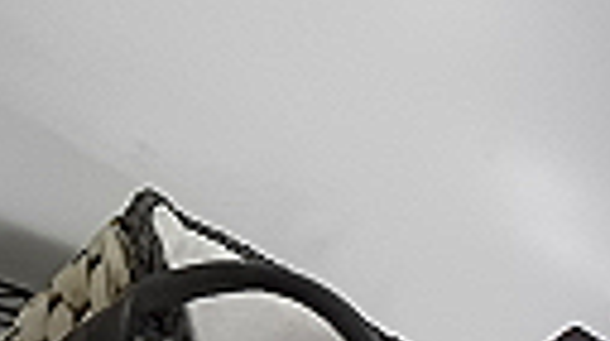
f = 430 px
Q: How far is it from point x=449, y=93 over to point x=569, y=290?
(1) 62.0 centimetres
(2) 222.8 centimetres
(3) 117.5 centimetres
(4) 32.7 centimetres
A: (1) 62.0 centimetres
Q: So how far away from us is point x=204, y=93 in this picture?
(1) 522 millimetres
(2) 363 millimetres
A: (2) 363 millimetres
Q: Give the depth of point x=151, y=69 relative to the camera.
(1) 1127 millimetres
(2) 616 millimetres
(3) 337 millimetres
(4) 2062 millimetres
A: (3) 337 millimetres
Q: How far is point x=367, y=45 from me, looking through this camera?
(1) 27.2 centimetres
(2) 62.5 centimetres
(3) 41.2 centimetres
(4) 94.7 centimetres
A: (3) 41.2 centimetres
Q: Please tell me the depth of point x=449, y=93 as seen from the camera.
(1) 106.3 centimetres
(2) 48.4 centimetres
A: (2) 48.4 centimetres
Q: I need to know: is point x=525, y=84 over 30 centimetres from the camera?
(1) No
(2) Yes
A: (2) Yes
